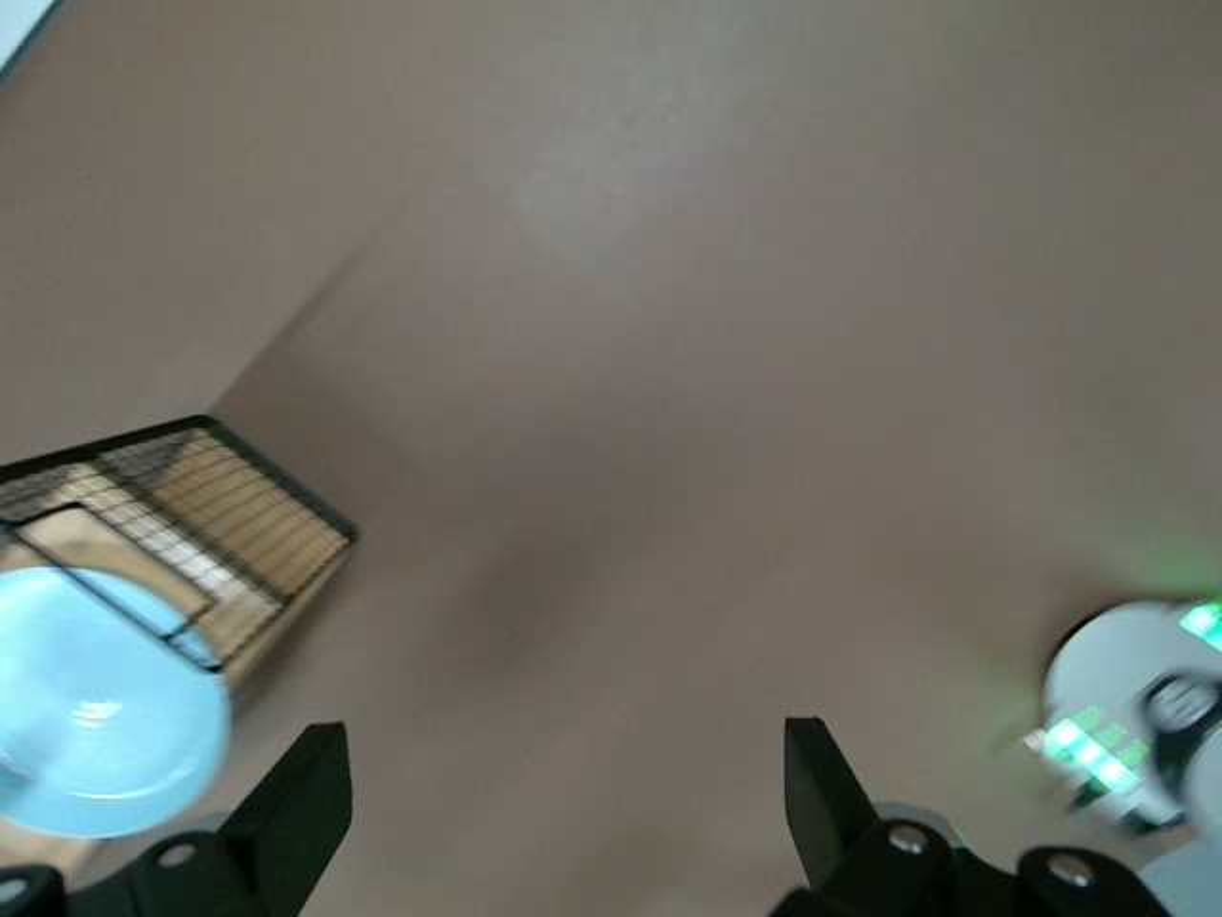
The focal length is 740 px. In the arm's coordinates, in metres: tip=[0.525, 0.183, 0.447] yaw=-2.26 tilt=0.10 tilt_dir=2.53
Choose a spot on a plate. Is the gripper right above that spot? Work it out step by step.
Plate: at (111, 725)
Going straight down, the gripper lands at: (592, 417)
Gap right in the image ~ -0.304 m
Gap up in the image ~ -0.165 m
Image right, in the arm's axes = (cos(yaw), sin(yaw)) = (cos(-2.26), sin(-2.26)) = (-0.636, -0.772)
Image up, in the arm's axes = (-sin(yaw), cos(yaw)) = (0.772, -0.636)
Move = gap right * image right + gap up * image up = -0.304 * (-0.636, -0.772) + (-0.165) * (0.772, -0.636) = (0.066, 0.340) m
Goal = tip + move = (0.525, 0.183) + (0.066, 0.340) = (0.591, 0.523) m
Length of the move = sqrt(0.066**2 + 0.340**2) = 0.346 m
Lined up (within 0.02 m)? 0.346 >= 0.02, so no
